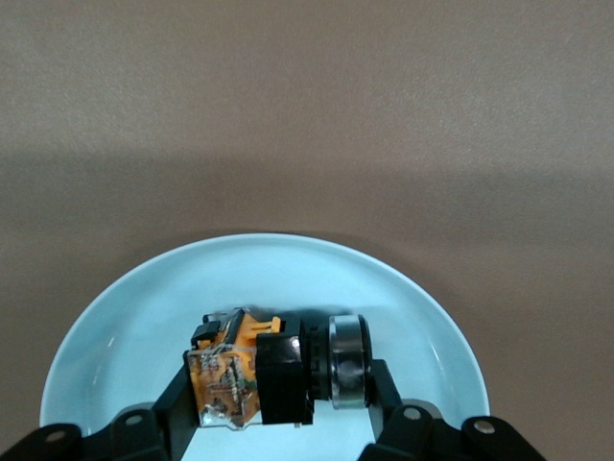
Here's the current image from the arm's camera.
Query: The light blue plate at 115,317 is how far from the camera?
(a) 289 millimeters
(b) 155 millimeters
Result: (b)
Query: The orange switch at 252,374 is how far from the camera?
(a) 134 millimeters
(b) 88 millimeters
Result: (a)
Query: Pixel 331,80 is how far from the camera?
(a) 95 millimeters
(b) 41 millimeters
(c) 63 millimeters
(d) 145 millimeters
Result: (d)
